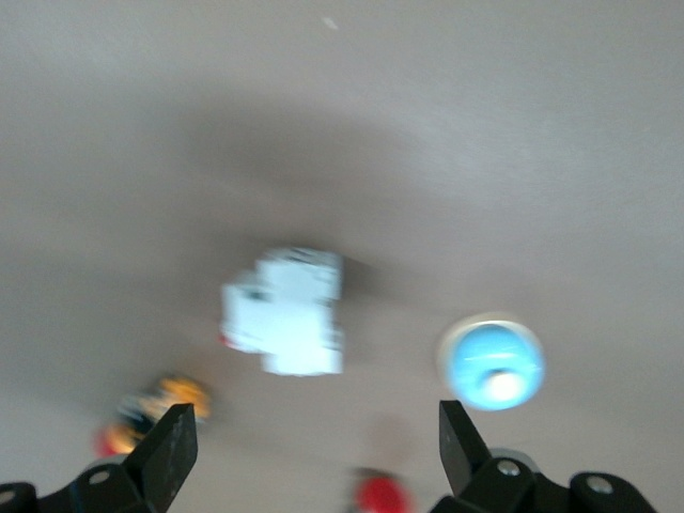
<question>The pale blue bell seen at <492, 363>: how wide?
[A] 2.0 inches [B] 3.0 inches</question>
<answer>[B] 3.0 inches</answer>
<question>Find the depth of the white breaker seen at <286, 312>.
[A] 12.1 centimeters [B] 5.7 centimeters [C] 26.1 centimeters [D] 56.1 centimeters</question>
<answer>[C] 26.1 centimeters</answer>
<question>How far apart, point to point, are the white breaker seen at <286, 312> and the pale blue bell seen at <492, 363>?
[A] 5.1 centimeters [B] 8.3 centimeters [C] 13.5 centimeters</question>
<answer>[C] 13.5 centimeters</answer>
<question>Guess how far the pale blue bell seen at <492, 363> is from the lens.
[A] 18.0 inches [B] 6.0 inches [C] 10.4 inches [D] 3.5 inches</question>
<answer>[C] 10.4 inches</answer>
